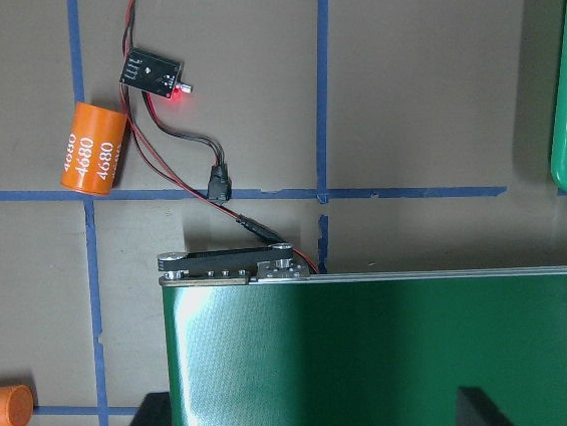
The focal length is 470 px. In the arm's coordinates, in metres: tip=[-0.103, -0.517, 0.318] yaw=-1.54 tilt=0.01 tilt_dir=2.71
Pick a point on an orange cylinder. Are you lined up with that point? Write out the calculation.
Orange cylinder: at (93, 148)
Spot straight below the gripper: (290, 257)
Error right in the image ~ -0.179 m
Error up in the image ~ 0.105 m
Image right, in the arm's axes = (cos(yaw), sin(yaw)) = (cos(-1.54), sin(-1.54)) = (0.031, -1.000)
Image up, in the arm's axes = (-sin(yaw), cos(yaw)) = (1.000, 0.031)
Move = error right * image right + error up * image up = -0.179 * (0.031, -1.000) + 0.105 * (1.000, 0.031) = (0.099, 0.182) m
New position = tip + move = (-0.103, -0.517) + (0.099, 0.182) = (-0.004, -0.335) m
Distance to move = sqrt(0.099**2 + 0.182**2) = 0.207 m
Lined up (within 0.02 m)? 0.207 >= 0.02, so no
